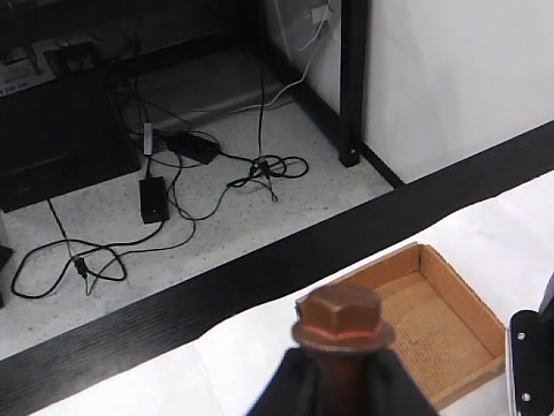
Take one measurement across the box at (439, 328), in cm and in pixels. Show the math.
Physical size ≈ 15.8 cm
Edge pixels: (383, 258), (482, 383)
Size in pixels = sqrt((482 - 383)^2 + (383 - 258)^2) = 159 px
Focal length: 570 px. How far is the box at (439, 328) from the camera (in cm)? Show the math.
Depth = focal length * physical size / size in pixels = 570 * 15.8 / 159 = 56.6 cm
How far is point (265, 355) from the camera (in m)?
0.562
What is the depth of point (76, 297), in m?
1.486
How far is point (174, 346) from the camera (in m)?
0.575
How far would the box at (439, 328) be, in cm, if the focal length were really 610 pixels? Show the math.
Depth = focal length * physical size / size in pixels = 610 * 15.8 / 159 = 60.6 cm
